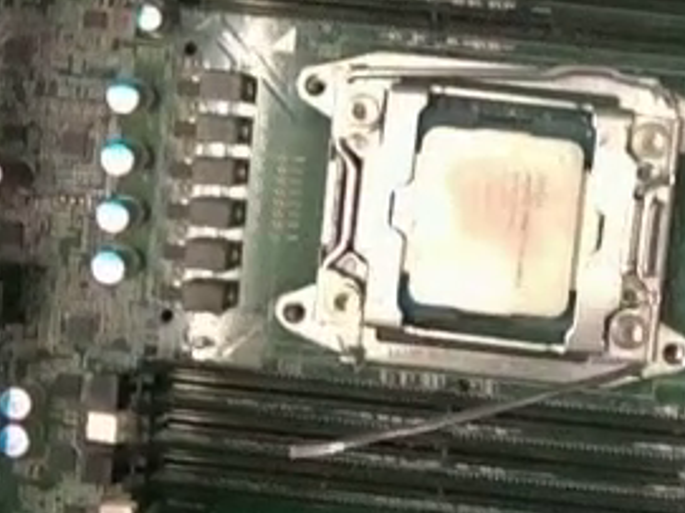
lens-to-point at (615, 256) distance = 0.235 m.
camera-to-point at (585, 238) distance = 0.236 m.
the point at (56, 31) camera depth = 0.260 m.
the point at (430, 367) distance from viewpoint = 0.251 m.
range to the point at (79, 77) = 0.260 m.
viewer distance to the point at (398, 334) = 0.251 m.
